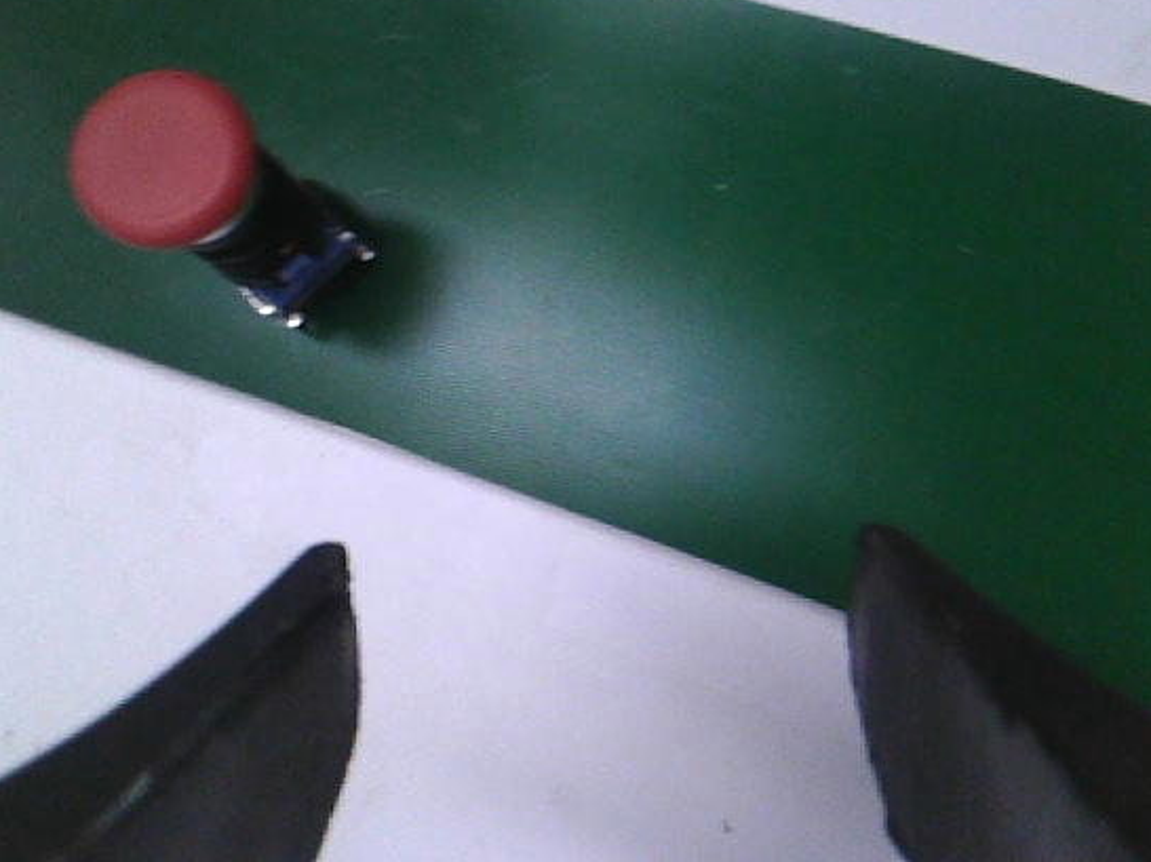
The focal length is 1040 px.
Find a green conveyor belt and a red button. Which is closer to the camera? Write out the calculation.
Green conveyor belt: at (745, 281), depth ~ 27.1 cm
Red button: at (165, 146), depth ~ 20.0 cm
Compare the depths: 20.0 < 27.1
Closer: red button
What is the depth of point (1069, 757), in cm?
7.1
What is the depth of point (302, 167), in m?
0.289
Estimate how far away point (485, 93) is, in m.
0.287
